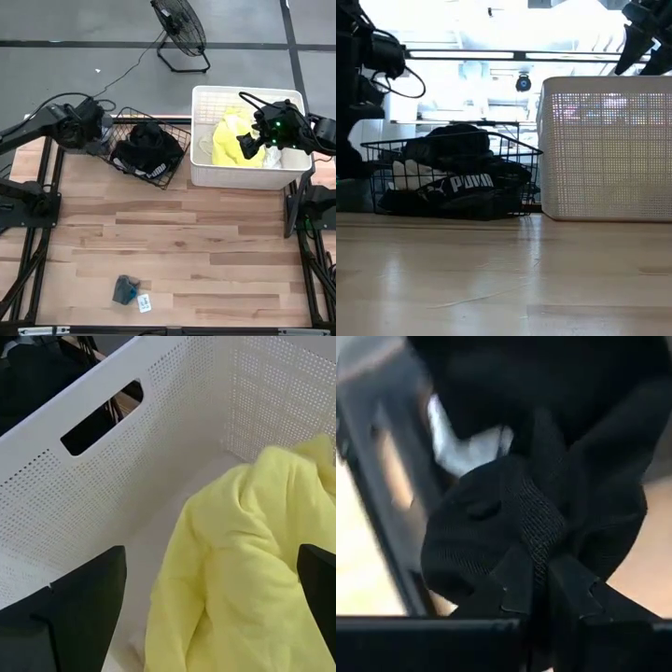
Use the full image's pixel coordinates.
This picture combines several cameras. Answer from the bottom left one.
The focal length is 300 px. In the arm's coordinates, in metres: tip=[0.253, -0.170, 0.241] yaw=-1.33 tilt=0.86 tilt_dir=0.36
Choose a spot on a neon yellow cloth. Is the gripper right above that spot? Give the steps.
Neon yellow cloth: pixel (258, 550)
Spot straight below the gripper: (226, 610)
Gap right in the image ≈ 0.025 m
Gap up in the image ≈ 0.035 m
Image right, in the arm's axes = (cos(yaw), sin(yaw)) = (cos(-1.33), sin(-1.33)) = (0.238, -0.971)
Image up, in the arm's axes = (-sin(yaw), cos(yaw)) = (0.971, 0.238)
Move = gap right · image right + gap up · image up = 0.025 · (0.238, -0.971) + 0.035 · (0.971, 0.238) = (0.040, -0.016) m
Target = tip + move = (0.253, -0.170) + (0.040, -0.016) = (0.293, -0.186) m
Distance to move = √(0.040² + (-0.016)²) = 0.043 m
Lined up (within 0.02 m)? 0.043 ≥ 0.02, so no
